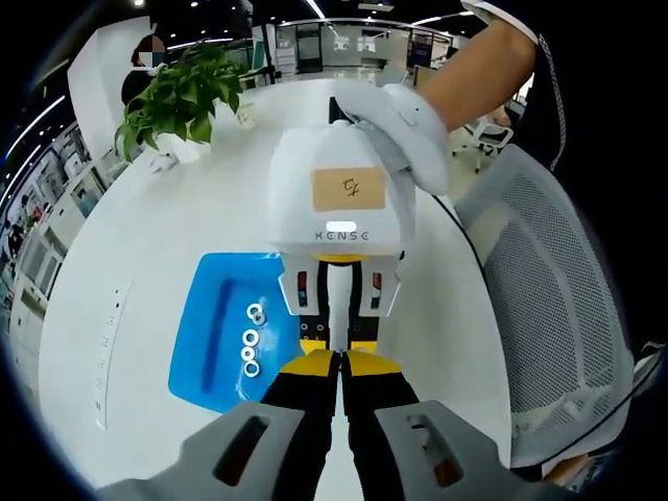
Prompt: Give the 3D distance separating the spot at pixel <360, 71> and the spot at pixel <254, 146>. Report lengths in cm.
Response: 526.0

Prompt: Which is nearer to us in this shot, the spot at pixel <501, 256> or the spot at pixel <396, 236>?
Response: spot at pixel <396, 236>

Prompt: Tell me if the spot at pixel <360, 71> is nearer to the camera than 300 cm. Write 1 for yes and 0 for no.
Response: 0

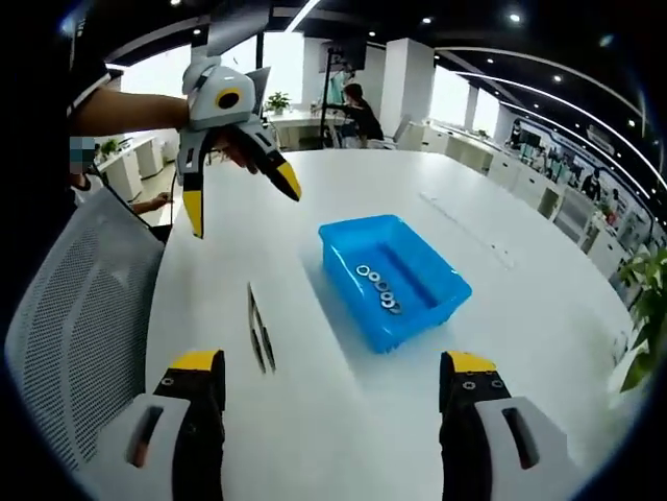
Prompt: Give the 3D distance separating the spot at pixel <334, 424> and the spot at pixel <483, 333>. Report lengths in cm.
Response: 20.6

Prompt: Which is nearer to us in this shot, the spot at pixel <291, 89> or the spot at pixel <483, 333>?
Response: spot at pixel <483, 333>

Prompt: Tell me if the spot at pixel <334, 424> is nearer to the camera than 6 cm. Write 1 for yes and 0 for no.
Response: 0

